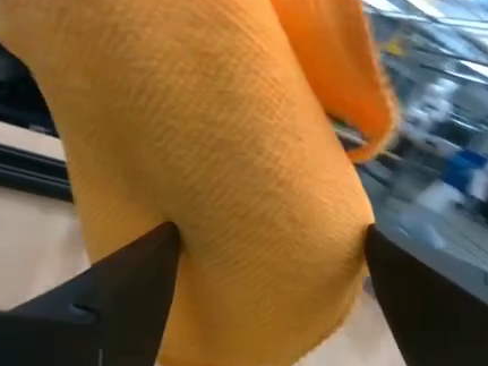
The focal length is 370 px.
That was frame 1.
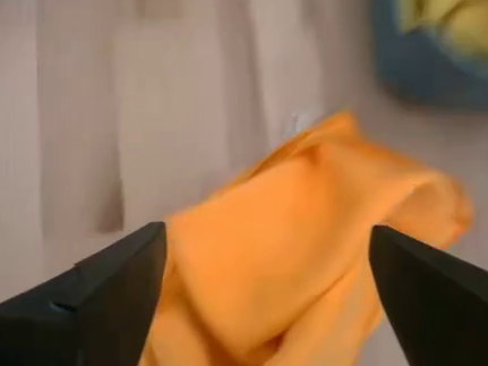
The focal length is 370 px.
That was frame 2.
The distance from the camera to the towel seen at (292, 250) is 0.183 m.
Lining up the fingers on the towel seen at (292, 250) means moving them 0.016 m right and 0.045 m down.
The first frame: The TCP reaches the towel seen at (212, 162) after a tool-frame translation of 0.017 m left, 0.026 m up and 0.009 m back.
